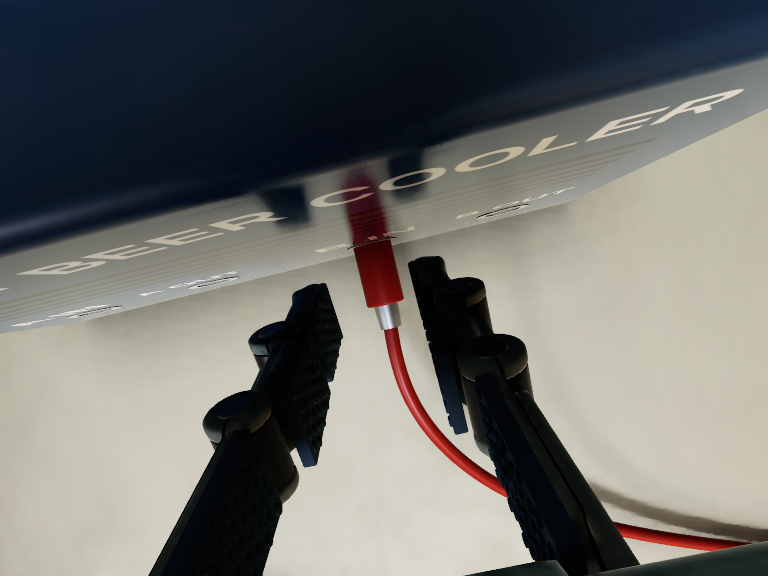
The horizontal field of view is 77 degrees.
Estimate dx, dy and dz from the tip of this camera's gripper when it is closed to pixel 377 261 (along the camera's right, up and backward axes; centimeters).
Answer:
(0.1, 2.3, -2.5)

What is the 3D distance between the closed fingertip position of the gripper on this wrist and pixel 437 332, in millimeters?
47

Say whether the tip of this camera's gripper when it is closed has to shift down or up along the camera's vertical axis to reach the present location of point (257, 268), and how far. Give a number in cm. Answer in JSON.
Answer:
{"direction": "up", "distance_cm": 2.0}

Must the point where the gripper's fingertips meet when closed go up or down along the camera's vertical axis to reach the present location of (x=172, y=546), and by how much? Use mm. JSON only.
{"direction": "down", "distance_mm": 31}

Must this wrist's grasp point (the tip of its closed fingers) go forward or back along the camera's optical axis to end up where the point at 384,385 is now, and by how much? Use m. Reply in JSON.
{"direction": "forward", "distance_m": 0.085}

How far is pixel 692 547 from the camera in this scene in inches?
9.22

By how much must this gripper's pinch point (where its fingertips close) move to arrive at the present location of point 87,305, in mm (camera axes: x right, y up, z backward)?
(-104, 6, -7)

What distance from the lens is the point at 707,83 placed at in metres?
0.068

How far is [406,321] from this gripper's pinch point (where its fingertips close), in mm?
84

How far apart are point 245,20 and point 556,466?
0.256 ft

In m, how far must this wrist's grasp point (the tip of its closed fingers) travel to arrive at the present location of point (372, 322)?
0.085

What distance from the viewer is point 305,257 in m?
0.195

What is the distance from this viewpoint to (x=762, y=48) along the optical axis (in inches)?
2.38

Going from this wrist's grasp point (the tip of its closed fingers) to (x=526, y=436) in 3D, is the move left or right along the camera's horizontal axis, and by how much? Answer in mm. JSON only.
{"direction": "right", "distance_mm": 28}

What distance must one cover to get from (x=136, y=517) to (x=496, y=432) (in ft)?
0.840

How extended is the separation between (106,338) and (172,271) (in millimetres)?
162

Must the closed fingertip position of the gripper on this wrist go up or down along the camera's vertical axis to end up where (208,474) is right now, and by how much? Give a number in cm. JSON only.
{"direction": "down", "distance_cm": 2.5}

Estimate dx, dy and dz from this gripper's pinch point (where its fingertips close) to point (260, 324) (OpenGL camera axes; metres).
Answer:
(-0.062, -0.007, -0.089)

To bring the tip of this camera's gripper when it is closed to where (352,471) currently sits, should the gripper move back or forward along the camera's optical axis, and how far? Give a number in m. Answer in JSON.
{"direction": "forward", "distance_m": 0.088}

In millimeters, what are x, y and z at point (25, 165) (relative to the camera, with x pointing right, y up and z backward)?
(-48, 16, -66)
